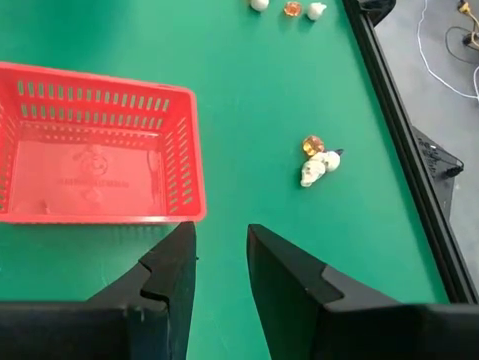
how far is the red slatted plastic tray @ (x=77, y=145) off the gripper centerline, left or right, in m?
left by 0.112

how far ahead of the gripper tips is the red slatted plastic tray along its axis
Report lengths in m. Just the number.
0.177

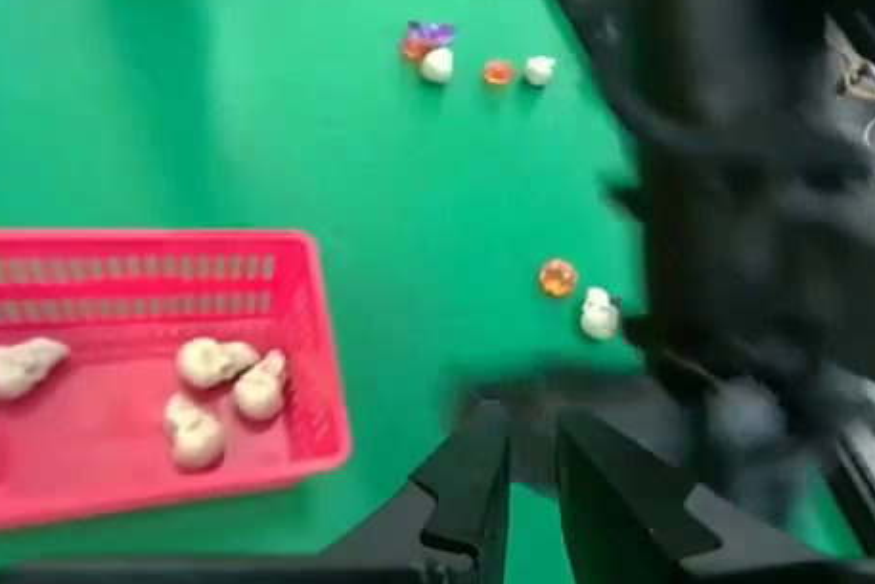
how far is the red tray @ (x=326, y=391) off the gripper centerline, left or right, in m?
left by 0.072

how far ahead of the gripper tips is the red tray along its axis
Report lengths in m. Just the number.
0.133

